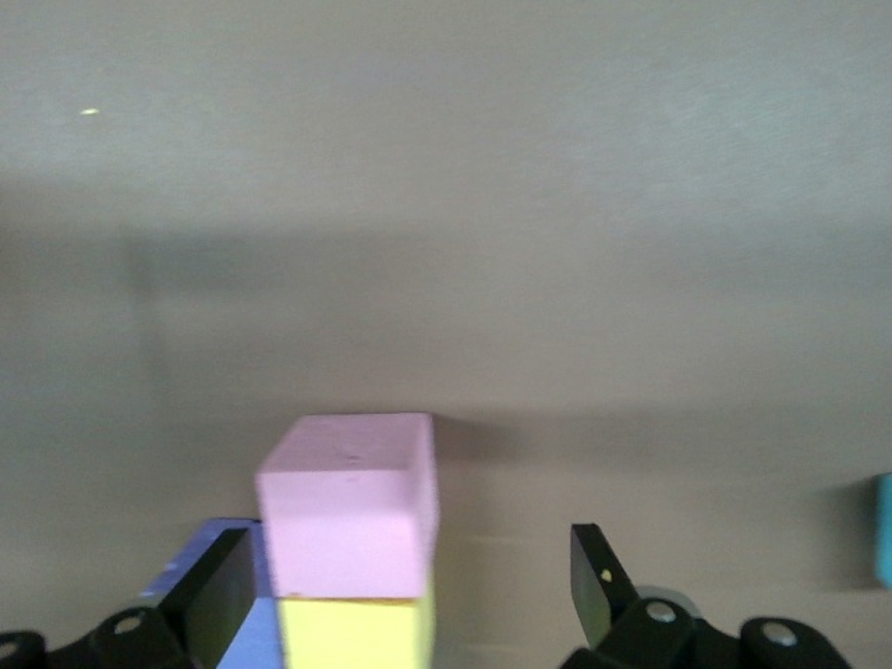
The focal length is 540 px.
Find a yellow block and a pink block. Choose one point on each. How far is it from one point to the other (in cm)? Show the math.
Yellow block: pixel (326, 633), depth ≈ 21.8 cm
Pink block: pixel (349, 481), depth ≈ 20.6 cm
Gap in the image plane ≈ 6.6 cm
Depth gap = 21.8 − 20.6 = 1.2 cm
Total distance = √(gap in the image plane² + depth gap²) = √(6.6² + 1.2²) = 6.7 cm
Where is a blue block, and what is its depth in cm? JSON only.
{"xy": [255, 648], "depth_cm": 23.7}
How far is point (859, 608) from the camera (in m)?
0.277
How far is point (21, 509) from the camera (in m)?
0.294
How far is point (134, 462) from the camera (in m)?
0.283
